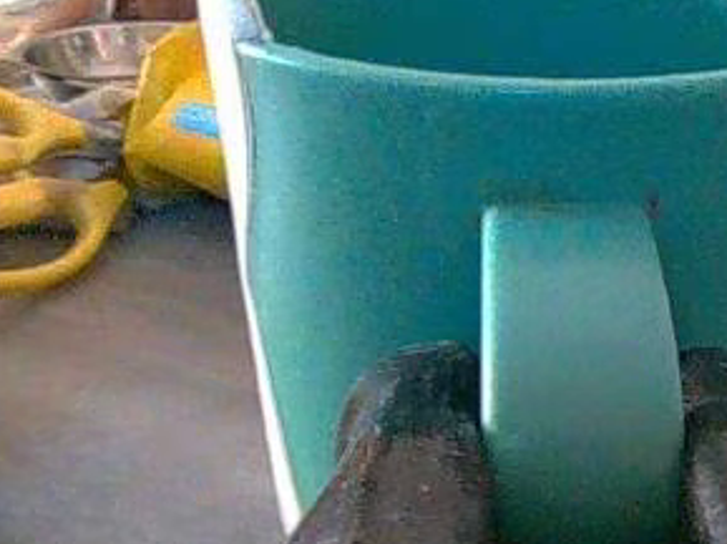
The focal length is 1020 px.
Question: Is the distance from the camera to the surface at column 592, row 34 greater than the distance to the surface at column 534, row 336?
Answer: yes

Question: Report the depth value at the surface at column 99, row 36.
Answer: about 21.4 inches

Question: Which is closest to the camera between the surface at column 413, row 436 and the surface at column 194, row 389?
Answer: the surface at column 413, row 436

Question: From this vantage point, how far off is the surface at column 579, row 356?
Answer: about 2.9 inches

Question: Give the depth of the surface at column 529, row 220 relative to the camera.
Answer: about 3.5 inches

Question: Estimate the distance that separates the surface at column 99, row 36 and the surface at column 529, row 220.
Answer: about 19.3 inches

